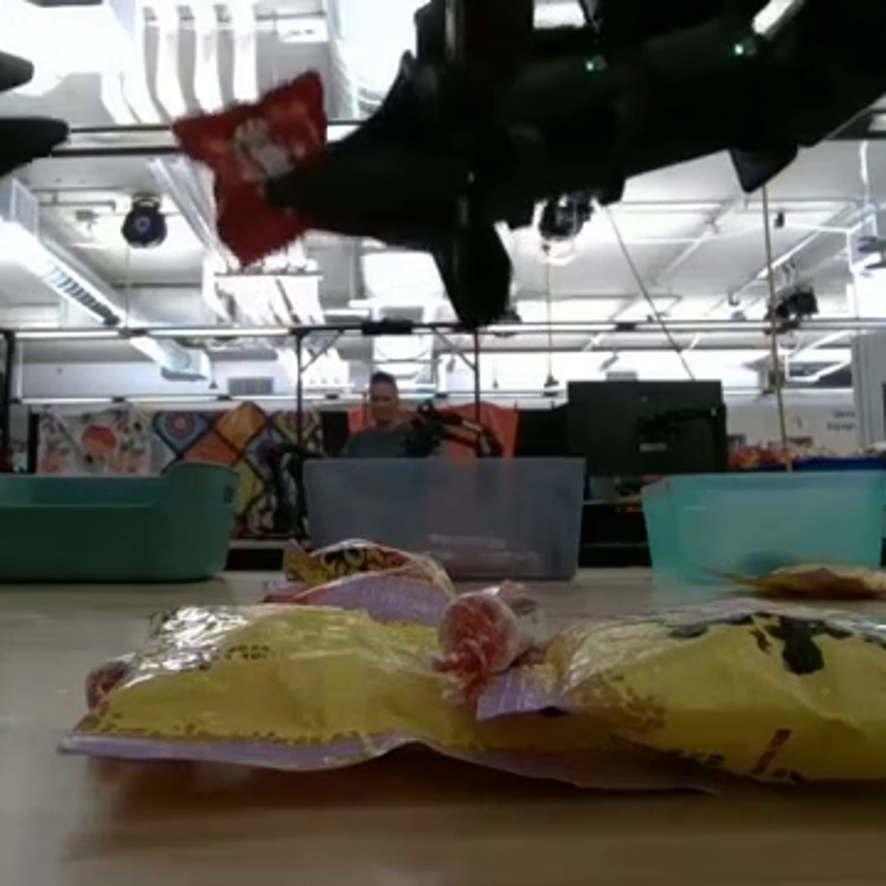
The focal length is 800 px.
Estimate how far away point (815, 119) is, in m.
0.362
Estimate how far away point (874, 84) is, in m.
0.336
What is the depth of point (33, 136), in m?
0.341
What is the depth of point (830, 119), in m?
0.363
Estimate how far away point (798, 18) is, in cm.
33.3
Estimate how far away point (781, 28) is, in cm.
34.5
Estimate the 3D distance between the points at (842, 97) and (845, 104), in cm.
0.8
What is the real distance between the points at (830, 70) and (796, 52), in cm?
1.6
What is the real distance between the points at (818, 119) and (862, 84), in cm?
2.8
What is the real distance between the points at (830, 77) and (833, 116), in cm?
3.1
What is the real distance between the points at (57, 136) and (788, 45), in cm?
31.3
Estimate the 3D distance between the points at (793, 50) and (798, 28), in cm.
0.9
